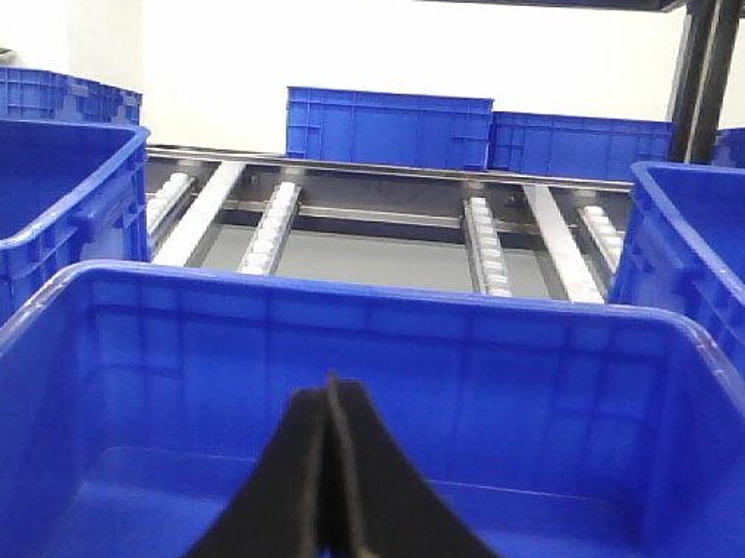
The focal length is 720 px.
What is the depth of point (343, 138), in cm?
144.7
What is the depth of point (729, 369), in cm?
41.5
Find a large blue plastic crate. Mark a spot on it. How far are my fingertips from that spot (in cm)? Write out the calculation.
Where the fingertips would meet: pixel (327, 438), depth ≈ 11.7 cm
Large blue plastic crate: pixel (336, 126), depth ≈ 144.2 cm
Ahead = object depth - fingertip depth = 144.2 - 11.7 = 132.5 cm
Right of the fingertips ≈ 2.5 cm
Down from the fingertips ≈ -26.8 cm
Straight-line distance = √(ahead² + right² + down²) = √(132.5² + 2.5² + (-26.8)²) = 135.2 cm
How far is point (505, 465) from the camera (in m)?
0.522
